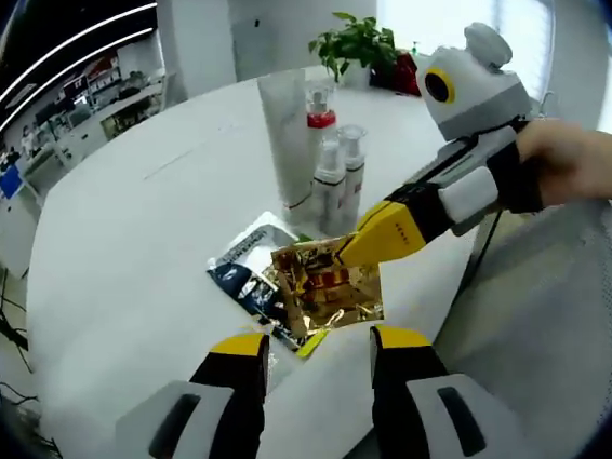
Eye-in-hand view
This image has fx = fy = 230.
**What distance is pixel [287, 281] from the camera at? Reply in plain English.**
The depth is 14.0 cm.

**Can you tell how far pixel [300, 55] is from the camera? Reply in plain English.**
Maybe 227.3 cm.

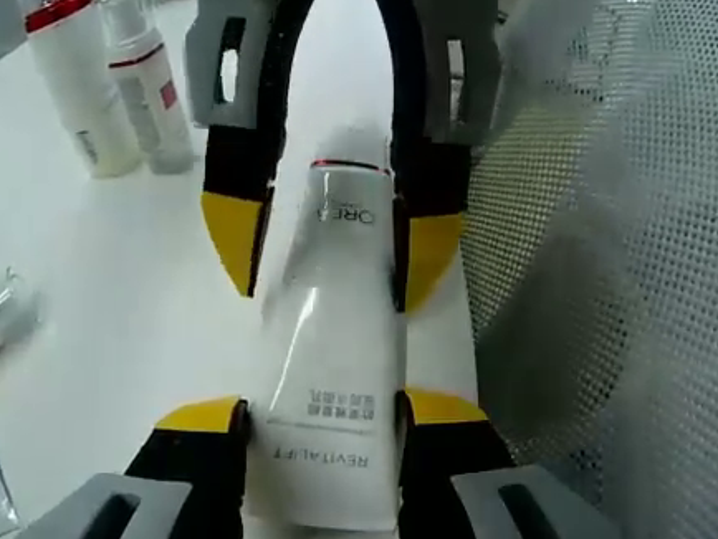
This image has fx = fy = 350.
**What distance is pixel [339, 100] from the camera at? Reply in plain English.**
The depth is 26.0 cm.

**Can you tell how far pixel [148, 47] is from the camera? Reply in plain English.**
Maybe 12.9 cm.

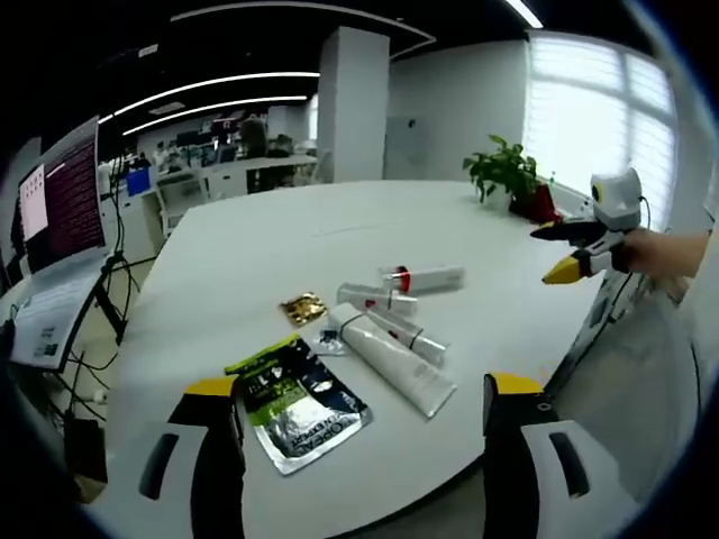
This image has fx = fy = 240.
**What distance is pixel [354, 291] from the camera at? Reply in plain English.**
The depth is 36.9 cm.

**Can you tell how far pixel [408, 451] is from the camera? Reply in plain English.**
Maybe 18.5 cm.

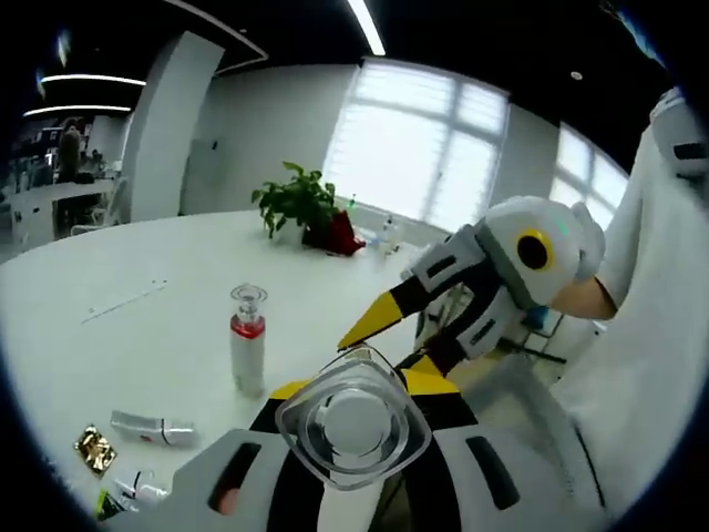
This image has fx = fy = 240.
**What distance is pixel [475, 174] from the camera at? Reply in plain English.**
The depth is 211.1 cm.

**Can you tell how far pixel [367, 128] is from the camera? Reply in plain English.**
Maybe 227.2 cm.

